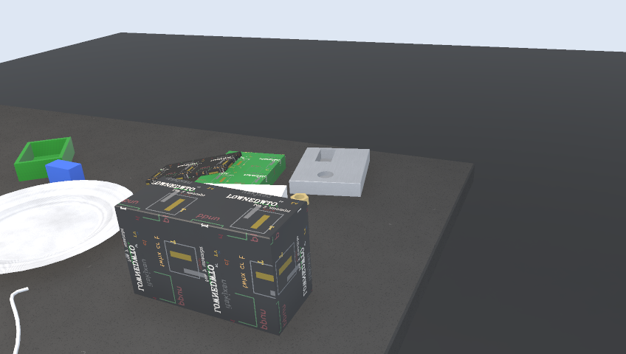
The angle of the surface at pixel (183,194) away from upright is 90 deg.
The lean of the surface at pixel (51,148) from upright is 0 deg.
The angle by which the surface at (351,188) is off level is 90 deg.
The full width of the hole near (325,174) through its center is 2.1 centimetres.
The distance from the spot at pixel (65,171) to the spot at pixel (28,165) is 7.3 centimetres.
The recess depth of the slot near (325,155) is 1.5 centimetres.
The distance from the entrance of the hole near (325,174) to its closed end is 0.6 centimetres.
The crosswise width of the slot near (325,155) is 2.3 centimetres.
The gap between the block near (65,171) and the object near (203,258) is 26.5 centimetres.
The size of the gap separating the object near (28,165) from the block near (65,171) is 0.5 centimetres.
